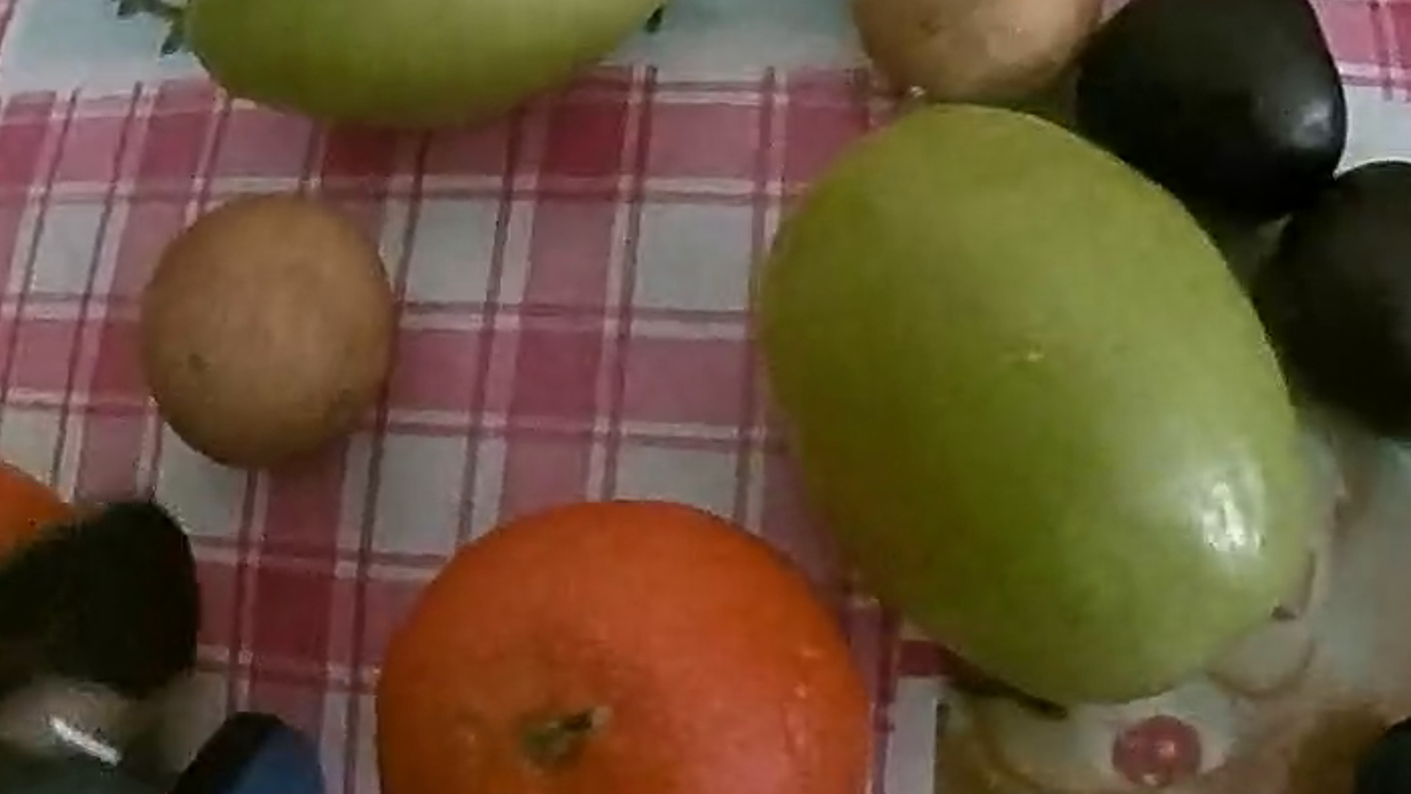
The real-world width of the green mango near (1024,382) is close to 36 mm.
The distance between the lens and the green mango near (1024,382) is 86 mm.
